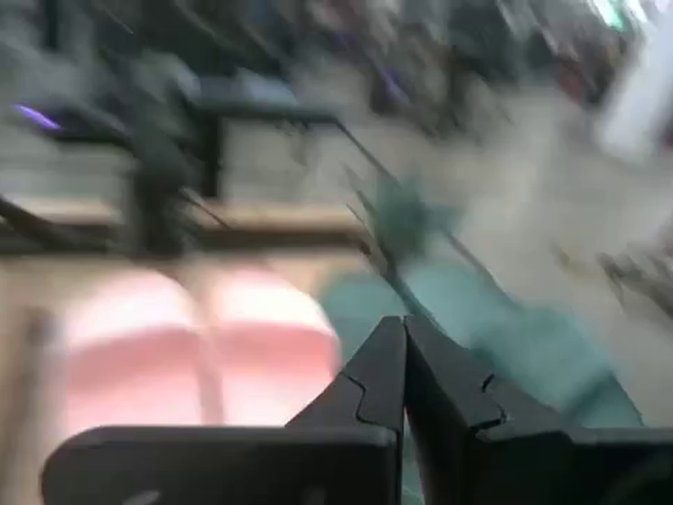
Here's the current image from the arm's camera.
(1) Can you tell how far the spot at pixel (649,66) is from the camera?
Solution: 4.36 meters
(2) Estimate the camera's range to the spot at pixel (376,470).
Solution: 0.04 meters
(3) How far is the spot at pixel (649,66) located from the spot at pixel (219,124)?
Solution: 4.95 meters
(4) How far does the spot at pixel (286,279) sit from the spot at pixel (502,139)?
Solution: 4.91 meters
